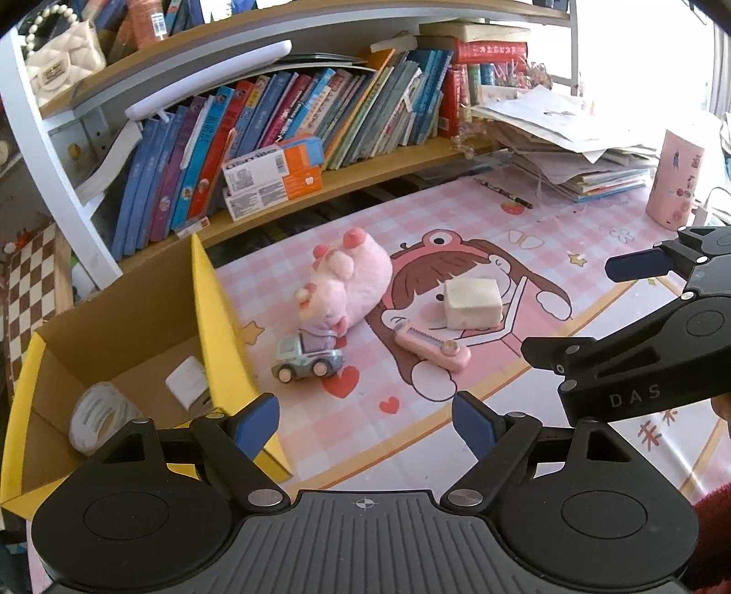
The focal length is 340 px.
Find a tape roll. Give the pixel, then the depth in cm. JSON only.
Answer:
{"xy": [98, 418], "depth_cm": 28.5}

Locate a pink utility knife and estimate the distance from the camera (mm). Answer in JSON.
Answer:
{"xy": [432, 350], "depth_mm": 294}

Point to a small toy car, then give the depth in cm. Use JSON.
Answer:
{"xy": [306, 359], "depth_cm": 27.2}

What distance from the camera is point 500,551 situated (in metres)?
0.04

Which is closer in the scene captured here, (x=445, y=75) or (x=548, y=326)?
(x=548, y=326)

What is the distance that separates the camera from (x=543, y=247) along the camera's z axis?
0.39 m

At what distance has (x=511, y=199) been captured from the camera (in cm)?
47.9

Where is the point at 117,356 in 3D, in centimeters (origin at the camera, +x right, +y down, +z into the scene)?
(-29.7, 4.8, 32.5)

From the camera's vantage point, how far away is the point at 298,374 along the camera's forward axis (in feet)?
0.90

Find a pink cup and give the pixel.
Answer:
(676, 183)

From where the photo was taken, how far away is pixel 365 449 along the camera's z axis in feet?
0.84

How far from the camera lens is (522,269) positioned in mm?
370

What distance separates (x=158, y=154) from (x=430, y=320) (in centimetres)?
44.7

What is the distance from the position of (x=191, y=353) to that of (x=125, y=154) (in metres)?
0.29

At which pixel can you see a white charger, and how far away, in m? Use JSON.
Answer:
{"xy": [188, 382], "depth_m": 0.286}

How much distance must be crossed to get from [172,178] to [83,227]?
0.16m

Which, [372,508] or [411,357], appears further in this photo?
[411,357]

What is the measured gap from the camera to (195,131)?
39.7 cm

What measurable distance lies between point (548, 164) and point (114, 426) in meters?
0.65

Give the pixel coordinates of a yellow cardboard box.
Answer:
[215,311]

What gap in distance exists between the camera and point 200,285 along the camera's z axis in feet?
0.80

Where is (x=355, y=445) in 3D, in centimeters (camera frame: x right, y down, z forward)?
(-0.9, 10.3, 25.8)
